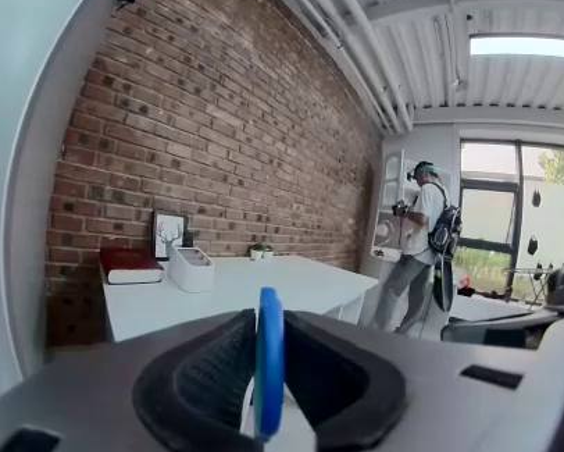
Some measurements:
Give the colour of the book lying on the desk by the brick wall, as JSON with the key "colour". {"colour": "red"}
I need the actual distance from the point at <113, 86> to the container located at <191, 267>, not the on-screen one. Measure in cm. 73 cm
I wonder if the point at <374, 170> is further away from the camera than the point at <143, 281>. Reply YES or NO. YES
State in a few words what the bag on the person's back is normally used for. Carrying belongings
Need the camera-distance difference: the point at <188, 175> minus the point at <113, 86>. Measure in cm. 32 cm
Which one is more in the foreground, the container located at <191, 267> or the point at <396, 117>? the container located at <191, 267>
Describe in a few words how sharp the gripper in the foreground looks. Blurry and out of focus
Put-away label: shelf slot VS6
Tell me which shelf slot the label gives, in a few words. Shelf slot VS6
